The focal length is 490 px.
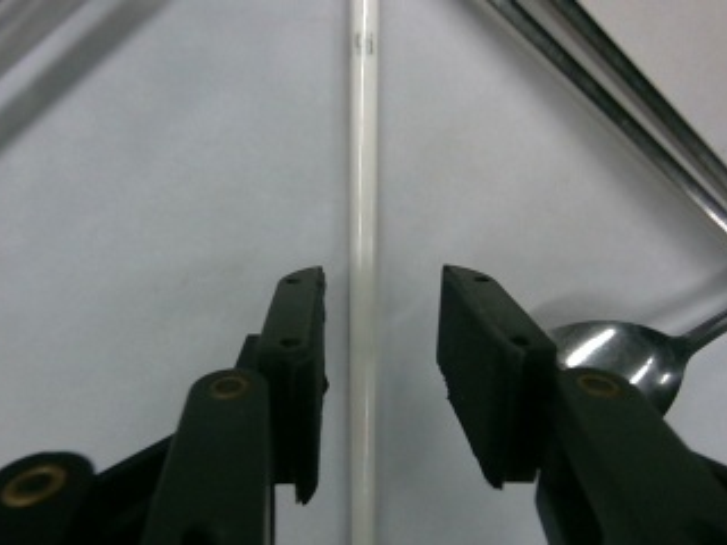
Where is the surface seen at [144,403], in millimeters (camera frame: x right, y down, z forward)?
(-55, 33, 121)

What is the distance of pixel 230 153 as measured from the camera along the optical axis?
4.85 inches

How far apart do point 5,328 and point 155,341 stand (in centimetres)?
3.6

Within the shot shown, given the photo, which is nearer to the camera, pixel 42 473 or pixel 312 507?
pixel 42 473

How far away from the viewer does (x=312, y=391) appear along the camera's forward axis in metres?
0.073

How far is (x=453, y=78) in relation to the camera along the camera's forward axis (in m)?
0.131

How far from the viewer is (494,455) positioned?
0.251ft

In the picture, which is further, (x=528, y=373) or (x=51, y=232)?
(x=51, y=232)

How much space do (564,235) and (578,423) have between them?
3.30 inches

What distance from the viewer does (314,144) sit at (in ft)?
0.414

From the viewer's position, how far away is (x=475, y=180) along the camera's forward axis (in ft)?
0.435

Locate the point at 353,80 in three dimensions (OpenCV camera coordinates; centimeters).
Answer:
(-0.3, -5.0, 12.7)

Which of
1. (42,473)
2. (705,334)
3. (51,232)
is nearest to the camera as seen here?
(42,473)

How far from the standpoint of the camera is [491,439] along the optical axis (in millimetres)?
76

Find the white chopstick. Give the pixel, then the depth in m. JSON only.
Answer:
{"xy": [362, 228], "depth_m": 0.128}

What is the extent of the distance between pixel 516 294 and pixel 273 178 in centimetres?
7.2

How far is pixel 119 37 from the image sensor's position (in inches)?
4.67

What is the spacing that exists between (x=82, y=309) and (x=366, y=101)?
8.9 centimetres
